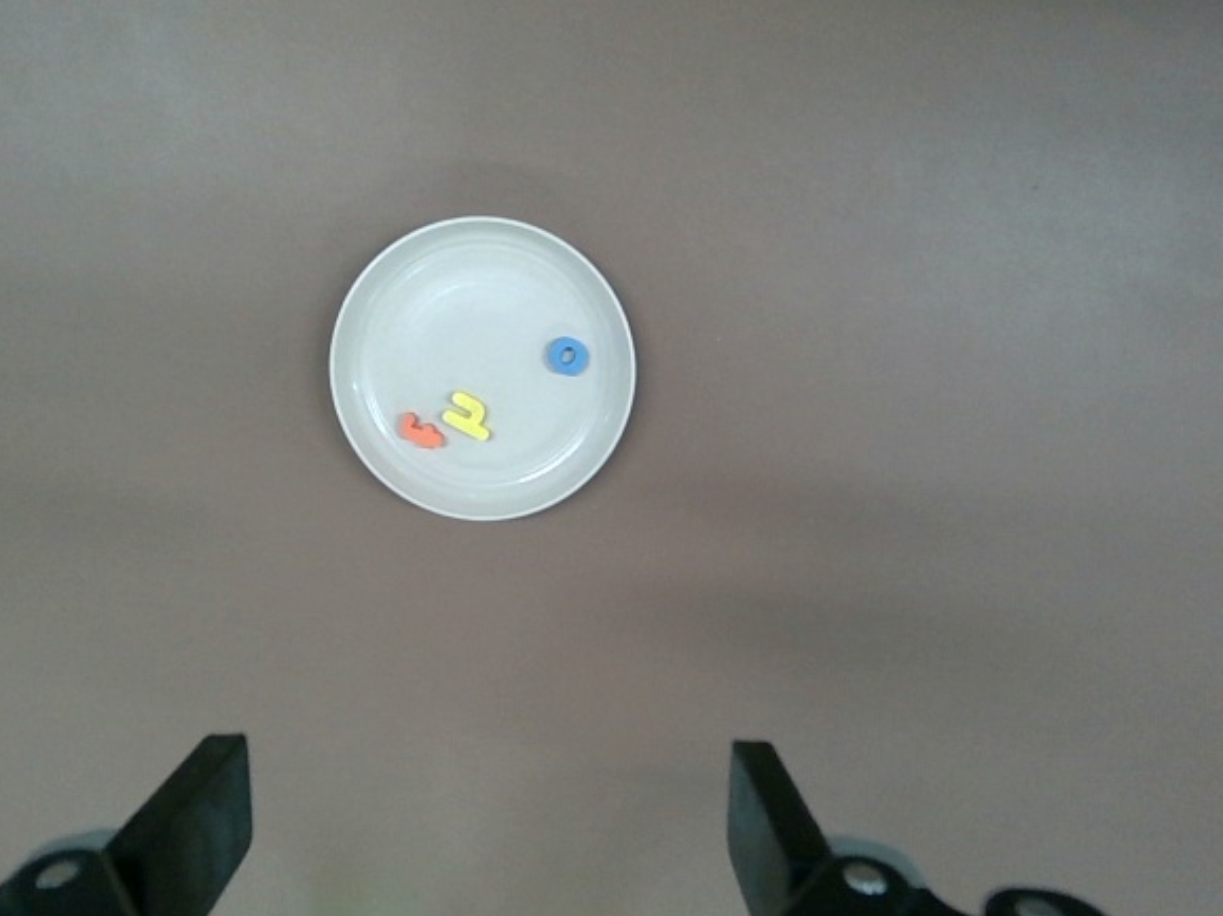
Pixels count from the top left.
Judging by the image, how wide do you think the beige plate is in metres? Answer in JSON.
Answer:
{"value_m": 0.200}
